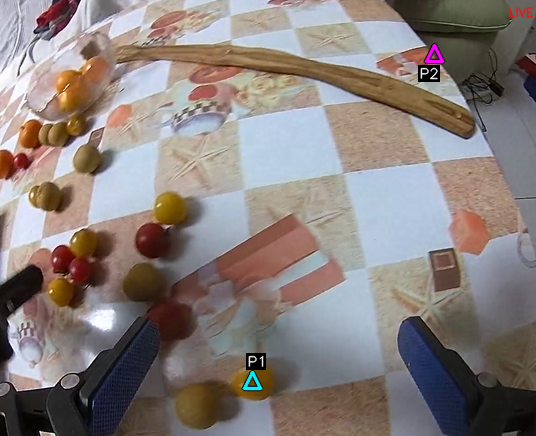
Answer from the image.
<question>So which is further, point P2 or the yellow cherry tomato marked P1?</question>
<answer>point P2</answer>
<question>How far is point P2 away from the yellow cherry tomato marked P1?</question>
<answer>85.0 cm</answer>
